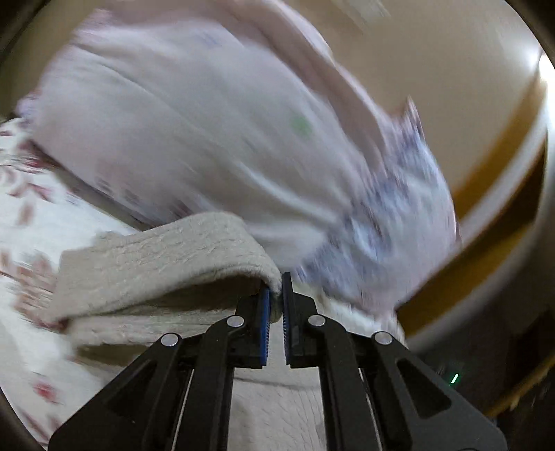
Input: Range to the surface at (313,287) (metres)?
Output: Roughly 0.390 m.
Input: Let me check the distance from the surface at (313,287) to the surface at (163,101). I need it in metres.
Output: Roughly 0.375 m.
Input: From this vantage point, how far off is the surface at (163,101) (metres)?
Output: Roughly 0.148 m.
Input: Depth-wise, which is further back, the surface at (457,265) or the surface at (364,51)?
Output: The surface at (457,265).
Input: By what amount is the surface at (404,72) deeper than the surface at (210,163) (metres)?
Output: Roughly 0.084 m.
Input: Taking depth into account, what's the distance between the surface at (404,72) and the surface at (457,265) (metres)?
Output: Roughly 1.692 m.
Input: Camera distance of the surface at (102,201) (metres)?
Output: Roughly 0.203 m.
